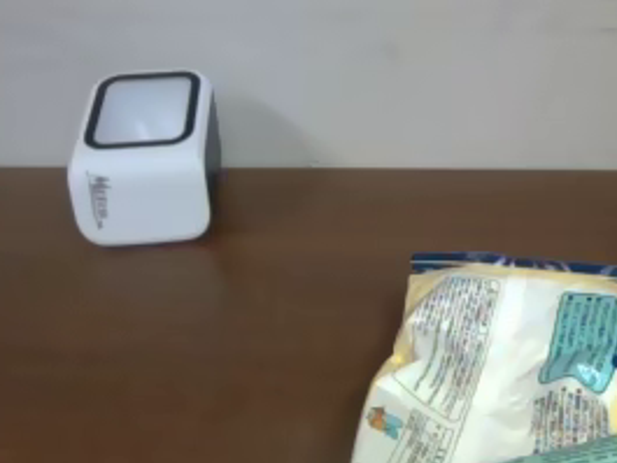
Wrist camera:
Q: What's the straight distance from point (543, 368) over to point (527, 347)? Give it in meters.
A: It's about 0.015m.
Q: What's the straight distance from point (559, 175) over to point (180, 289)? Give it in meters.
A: It's about 0.313m.
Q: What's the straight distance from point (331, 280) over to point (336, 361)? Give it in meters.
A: It's about 0.086m.
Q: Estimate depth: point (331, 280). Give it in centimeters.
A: I'd estimate 48.6cm.
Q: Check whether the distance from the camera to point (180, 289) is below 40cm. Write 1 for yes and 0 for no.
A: 0
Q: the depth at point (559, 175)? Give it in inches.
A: 23.5in from the camera.
